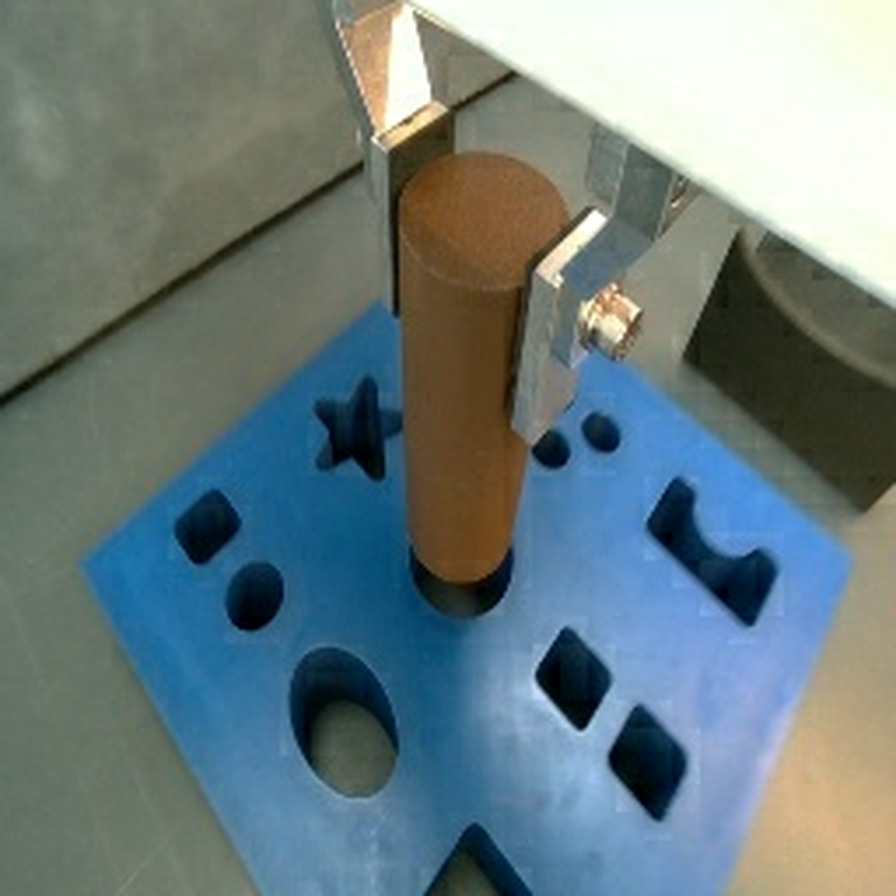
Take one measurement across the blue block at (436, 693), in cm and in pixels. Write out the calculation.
Actual size ≈ 23.1 cm
Opposite edges: (246, 860), (718, 448)
Size in the image = √((718 - 246)² + (860 - 448)²) = 627 px
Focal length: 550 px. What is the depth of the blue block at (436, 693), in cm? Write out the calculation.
Depth = focal length × actual size / size in the image = 550 × 23.1 / 627 = 20.3 cm
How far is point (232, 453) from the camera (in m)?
0.243
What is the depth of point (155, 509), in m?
0.229
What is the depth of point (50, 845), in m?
0.217
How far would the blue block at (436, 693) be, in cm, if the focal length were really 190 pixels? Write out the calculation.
Depth = focal length × actual size / size in the image = 190 × 23.1 / 627 = 7.0 cm
